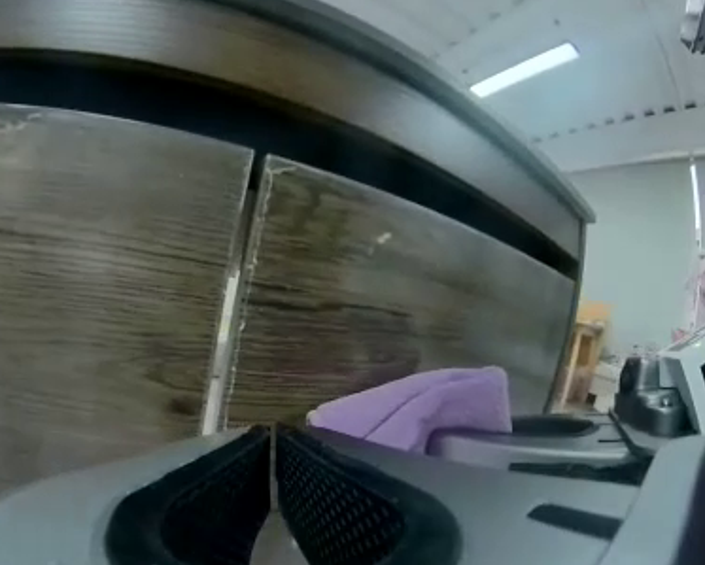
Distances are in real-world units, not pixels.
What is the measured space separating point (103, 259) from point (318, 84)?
5.29 inches

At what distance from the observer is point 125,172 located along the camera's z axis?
0.091 m

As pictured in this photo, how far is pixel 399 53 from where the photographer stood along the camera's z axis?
0.474 ft

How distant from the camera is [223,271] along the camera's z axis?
12.3 cm

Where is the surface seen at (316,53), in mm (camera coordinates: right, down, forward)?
(-11, -117, 124)

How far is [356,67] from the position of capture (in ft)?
0.445

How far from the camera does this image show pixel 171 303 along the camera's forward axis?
112 millimetres

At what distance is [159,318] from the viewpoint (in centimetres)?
11.0

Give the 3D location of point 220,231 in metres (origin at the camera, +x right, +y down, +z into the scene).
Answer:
(-0.059, -0.024, 0.118)

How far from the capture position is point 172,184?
0.103 metres

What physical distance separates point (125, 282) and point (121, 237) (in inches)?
0.82

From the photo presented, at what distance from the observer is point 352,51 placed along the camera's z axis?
133mm

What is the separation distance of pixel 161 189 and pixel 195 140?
2.7 cm

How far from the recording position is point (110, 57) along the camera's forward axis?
0.244ft

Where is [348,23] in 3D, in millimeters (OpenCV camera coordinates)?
(7, -137, 125)
